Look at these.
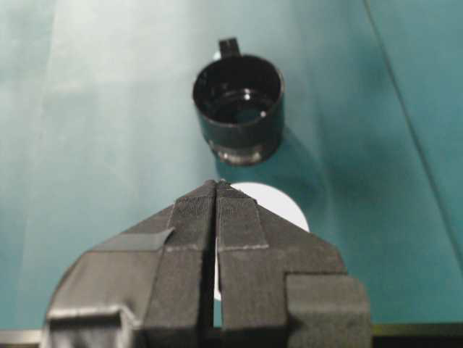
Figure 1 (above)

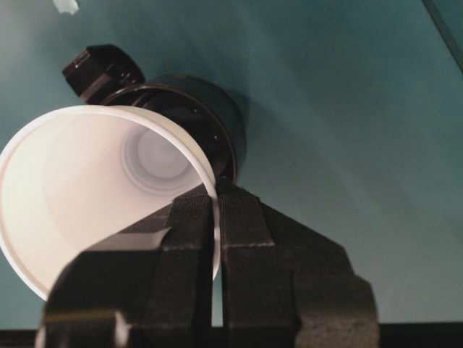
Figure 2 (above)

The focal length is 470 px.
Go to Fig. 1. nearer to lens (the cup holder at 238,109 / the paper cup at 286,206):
the paper cup
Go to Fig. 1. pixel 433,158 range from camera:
14.7 inches
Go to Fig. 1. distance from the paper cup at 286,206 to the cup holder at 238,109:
5.7 inches
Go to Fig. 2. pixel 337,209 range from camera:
10.8 inches
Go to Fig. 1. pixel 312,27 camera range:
18.1 inches
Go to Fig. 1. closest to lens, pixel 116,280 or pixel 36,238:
pixel 116,280
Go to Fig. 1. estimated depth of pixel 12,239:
15.4 inches
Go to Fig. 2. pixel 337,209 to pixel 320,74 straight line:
3.1 inches
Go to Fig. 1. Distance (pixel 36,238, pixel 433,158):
13.0 inches
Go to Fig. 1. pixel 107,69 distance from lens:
18.5 inches
